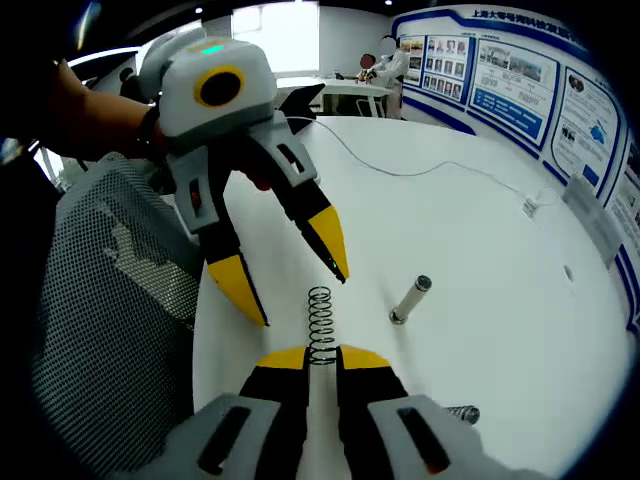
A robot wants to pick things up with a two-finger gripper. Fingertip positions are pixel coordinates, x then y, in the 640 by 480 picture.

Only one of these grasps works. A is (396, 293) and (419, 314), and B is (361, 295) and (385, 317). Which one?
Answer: A

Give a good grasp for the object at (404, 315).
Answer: [[392, 302], [424, 304]]

